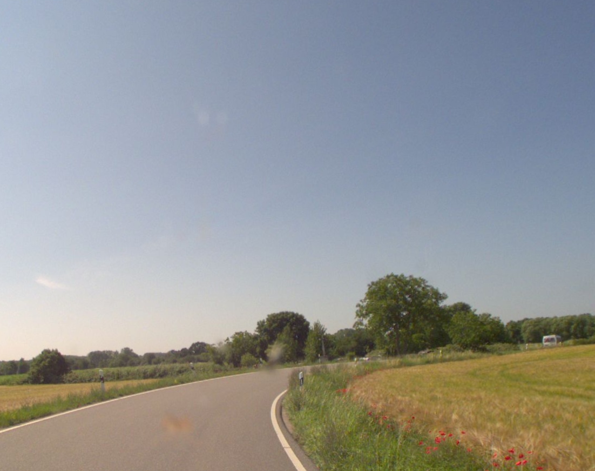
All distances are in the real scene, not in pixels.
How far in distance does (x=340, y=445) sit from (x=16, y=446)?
5343mm

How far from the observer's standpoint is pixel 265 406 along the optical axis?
1528cm

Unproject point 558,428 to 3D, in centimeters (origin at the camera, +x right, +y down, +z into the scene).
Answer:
(433, 328, 982)

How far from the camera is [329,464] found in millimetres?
6903

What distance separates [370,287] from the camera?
254 ft

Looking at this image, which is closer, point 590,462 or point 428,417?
point 590,462

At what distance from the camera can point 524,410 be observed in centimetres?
1303

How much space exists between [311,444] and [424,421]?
2.42 metres

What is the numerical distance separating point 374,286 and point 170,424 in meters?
67.8

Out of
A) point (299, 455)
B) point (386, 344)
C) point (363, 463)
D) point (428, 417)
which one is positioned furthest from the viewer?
point (386, 344)

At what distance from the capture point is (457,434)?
27.4ft

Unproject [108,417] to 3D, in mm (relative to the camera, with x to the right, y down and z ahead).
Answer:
(-4610, 4281, 11789)

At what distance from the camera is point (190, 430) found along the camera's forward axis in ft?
32.4

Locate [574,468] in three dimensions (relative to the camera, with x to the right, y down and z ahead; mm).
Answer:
(2847, 2444, 6006)

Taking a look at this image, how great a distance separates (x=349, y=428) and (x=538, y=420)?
4.49m

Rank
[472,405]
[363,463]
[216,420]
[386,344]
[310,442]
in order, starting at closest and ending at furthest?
1. [363,463]
2. [310,442]
3. [216,420]
4. [472,405]
5. [386,344]

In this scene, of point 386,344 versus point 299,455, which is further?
point 386,344

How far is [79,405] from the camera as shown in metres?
14.4

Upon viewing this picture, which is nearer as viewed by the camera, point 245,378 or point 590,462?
point 590,462

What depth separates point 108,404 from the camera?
15.0 metres

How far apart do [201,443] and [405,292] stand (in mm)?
69675

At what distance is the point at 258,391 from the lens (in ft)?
71.9

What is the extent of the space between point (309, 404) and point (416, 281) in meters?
69.0
